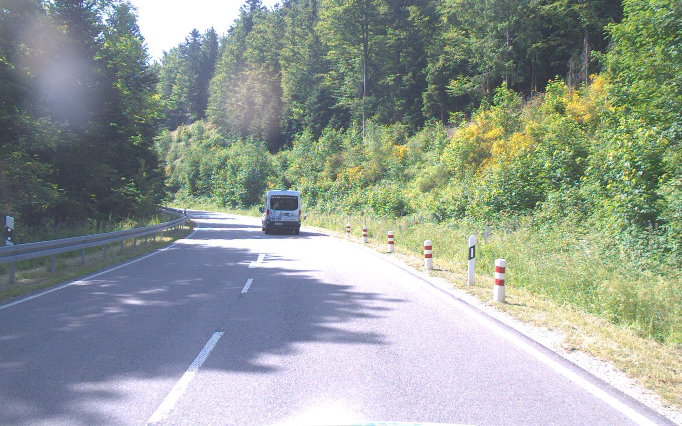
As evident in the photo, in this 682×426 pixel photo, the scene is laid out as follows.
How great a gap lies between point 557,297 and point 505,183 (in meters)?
11.6

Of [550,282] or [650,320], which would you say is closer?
[650,320]

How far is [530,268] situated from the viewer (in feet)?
44.0

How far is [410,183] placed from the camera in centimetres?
4940

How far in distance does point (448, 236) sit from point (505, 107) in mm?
33848

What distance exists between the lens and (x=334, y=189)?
182 ft

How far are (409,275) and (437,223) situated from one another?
1107 cm

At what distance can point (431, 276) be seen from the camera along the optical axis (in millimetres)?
13646

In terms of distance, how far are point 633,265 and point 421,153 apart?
48.0 meters

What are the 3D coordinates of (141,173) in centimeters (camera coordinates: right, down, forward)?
(-1587, -270, 4436)

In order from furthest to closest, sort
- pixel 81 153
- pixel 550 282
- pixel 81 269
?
1. pixel 81 153
2. pixel 81 269
3. pixel 550 282

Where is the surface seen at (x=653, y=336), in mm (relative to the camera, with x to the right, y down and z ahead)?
(4315, 1705, 8065)

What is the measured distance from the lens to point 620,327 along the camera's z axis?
8.47m

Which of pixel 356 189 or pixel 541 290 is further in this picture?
pixel 356 189

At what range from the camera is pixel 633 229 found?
11.8m

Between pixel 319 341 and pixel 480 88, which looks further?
pixel 480 88

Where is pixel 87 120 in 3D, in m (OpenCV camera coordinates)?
(-15.64, -5.11, 34.60)

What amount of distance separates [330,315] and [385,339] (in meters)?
1.75

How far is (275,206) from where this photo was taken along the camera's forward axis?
32.0m

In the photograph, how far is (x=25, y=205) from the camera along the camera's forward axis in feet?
103

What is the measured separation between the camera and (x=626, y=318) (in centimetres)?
881

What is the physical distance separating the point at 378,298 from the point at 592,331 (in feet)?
12.5

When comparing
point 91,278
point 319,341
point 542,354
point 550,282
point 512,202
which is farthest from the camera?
point 512,202
